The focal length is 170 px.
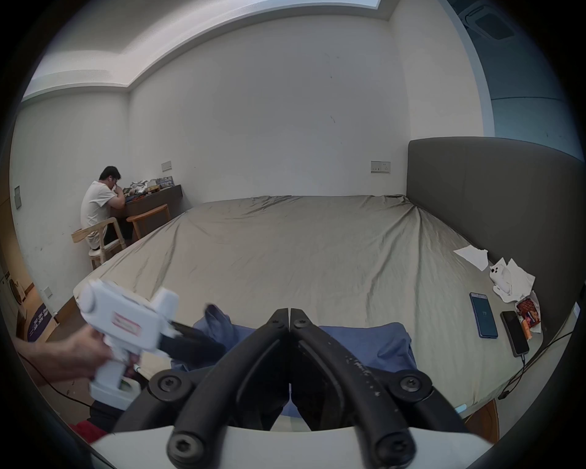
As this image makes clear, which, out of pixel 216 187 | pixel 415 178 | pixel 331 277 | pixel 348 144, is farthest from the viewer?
pixel 216 187

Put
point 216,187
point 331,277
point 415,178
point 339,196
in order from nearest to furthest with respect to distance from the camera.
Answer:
point 331,277 < point 415,178 < point 339,196 < point 216,187

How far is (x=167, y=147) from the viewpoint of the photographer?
1.457 metres

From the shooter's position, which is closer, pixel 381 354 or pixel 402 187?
pixel 381 354

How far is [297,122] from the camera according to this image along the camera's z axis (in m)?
1.237

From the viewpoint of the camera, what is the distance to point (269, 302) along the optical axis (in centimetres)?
42.9

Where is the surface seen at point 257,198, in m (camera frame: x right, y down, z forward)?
(-0.315, -0.321, 1.521)

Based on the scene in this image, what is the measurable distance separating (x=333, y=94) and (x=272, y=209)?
1069mm

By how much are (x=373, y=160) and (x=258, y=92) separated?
1.149 meters

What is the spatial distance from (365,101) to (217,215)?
4.852 feet

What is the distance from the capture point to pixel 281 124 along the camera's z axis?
4.135 feet

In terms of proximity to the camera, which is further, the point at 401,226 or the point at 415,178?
the point at 415,178

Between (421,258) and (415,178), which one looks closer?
(421,258)

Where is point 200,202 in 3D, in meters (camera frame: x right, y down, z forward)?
(-0.993, -0.345, 1.684)

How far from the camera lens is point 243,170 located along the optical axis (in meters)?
1.476

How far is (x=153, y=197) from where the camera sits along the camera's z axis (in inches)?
50.71

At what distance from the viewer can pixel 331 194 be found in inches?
57.10

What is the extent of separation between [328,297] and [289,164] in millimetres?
1235

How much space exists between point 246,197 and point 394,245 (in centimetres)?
133.4

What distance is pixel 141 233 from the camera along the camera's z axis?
3.806 ft

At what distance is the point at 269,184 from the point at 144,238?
1.108 metres

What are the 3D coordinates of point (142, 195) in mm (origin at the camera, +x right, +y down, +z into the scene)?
(-1445, -374, 1236)

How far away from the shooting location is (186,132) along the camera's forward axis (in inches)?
53.93
